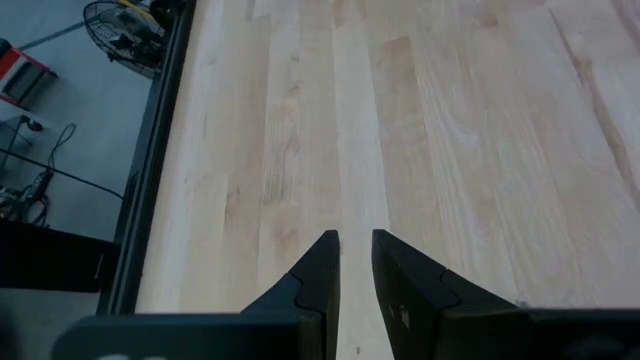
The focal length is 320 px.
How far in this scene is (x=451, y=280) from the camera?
0.228ft

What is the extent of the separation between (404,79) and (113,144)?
7.287 ft

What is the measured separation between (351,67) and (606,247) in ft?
1.011

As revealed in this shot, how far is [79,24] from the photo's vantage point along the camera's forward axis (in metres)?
2.926

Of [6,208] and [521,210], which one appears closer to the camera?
[521,210]

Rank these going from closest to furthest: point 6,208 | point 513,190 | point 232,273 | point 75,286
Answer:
1. point 513,190
2. point 232,273
3. point 75,286
4. point 6,208

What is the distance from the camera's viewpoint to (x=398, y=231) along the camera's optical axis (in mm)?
305

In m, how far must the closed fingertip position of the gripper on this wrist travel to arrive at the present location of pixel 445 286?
0.045

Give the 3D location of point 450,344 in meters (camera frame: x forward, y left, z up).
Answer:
(0.055, -0.022, -0.027)

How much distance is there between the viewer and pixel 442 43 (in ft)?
1.206

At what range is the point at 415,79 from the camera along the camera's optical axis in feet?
1.186

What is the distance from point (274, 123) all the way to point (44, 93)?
3.246m

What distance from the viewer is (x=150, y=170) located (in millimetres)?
440

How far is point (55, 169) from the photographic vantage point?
2128 mm

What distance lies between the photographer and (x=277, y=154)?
1.282 ft

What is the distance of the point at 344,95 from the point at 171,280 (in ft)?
0.979

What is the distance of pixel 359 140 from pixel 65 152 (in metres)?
2.615

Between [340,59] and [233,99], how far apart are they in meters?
0.159

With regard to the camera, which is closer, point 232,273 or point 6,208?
point 232,273

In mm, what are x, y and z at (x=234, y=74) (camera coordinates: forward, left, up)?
(476, 130, 161)

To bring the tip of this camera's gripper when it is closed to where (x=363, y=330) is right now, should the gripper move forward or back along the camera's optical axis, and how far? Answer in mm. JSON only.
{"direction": "forward", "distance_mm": 173}

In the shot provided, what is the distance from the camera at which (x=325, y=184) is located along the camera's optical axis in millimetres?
352

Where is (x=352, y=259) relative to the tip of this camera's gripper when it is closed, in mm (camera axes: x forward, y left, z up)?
(201, -18, -54)

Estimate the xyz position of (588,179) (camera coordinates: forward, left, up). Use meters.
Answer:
(0.265, -0.220, 0.003)

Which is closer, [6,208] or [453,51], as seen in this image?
[453,51]

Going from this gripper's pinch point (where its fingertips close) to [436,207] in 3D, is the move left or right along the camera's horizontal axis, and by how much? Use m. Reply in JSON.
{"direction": "right", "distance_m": 0.096}

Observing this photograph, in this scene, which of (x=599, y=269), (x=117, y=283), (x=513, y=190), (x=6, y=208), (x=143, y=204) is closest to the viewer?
(x=599, y=269)
